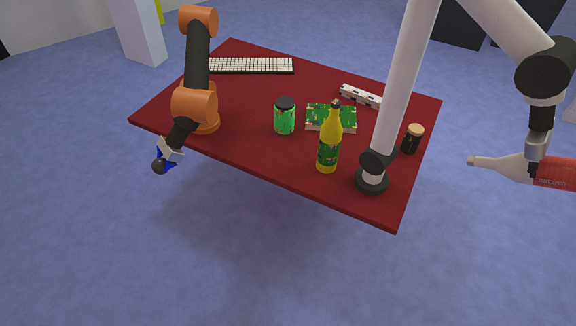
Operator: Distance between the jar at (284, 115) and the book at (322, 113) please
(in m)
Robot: approx. 0.21m
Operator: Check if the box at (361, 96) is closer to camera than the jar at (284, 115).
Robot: no
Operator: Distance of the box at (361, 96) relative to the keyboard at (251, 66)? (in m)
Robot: approx. 0.56m
